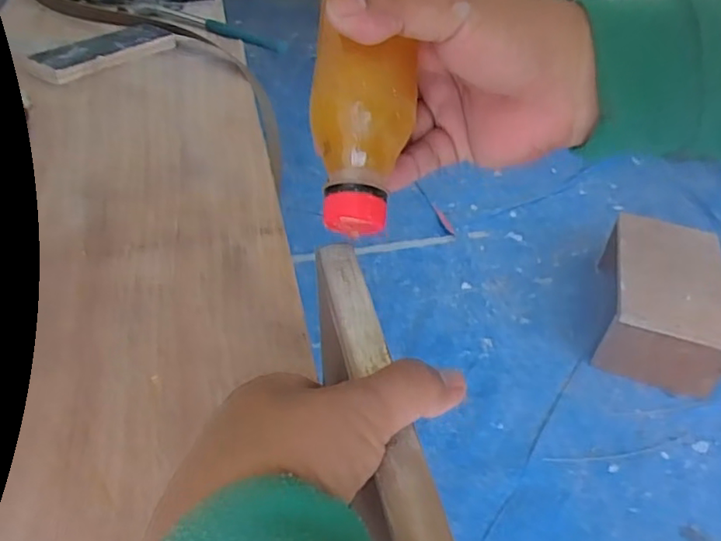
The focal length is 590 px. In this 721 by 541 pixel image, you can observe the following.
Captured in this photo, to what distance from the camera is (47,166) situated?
21.51 inches

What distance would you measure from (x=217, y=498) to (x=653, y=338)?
1173 mm

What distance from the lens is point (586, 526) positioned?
0.998 metres

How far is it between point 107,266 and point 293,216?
3.798ft

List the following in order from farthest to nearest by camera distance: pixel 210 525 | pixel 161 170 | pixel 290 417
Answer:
pixel 161 170 > pixel 290 417 > pixel 210 525

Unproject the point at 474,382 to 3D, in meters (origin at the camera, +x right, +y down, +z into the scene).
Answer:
(0.233, 0.228, 1.215)

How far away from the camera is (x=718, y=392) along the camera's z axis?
3.982 ft

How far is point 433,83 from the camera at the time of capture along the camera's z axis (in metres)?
0.321

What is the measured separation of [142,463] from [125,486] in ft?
0.049

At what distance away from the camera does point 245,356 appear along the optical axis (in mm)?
391

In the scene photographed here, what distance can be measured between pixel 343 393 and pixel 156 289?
0.271m

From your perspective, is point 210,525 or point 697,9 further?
point 697,9

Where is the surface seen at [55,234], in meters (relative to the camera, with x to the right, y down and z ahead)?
(-0.246, -0.029, 0.478)

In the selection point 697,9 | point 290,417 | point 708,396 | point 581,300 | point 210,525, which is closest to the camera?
point 210,525

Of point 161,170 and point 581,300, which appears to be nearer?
point 161,170

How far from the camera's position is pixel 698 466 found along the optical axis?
1102 mm

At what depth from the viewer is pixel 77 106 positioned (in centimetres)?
63.9

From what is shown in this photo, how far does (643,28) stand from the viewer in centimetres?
26.6

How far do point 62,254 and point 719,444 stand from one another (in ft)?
3.928

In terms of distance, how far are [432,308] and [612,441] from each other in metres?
0.465

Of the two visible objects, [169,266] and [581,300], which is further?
[581,300]

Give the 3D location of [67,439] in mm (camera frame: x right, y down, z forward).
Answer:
(-168, 97, 342)

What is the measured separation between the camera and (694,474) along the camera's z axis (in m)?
1.090
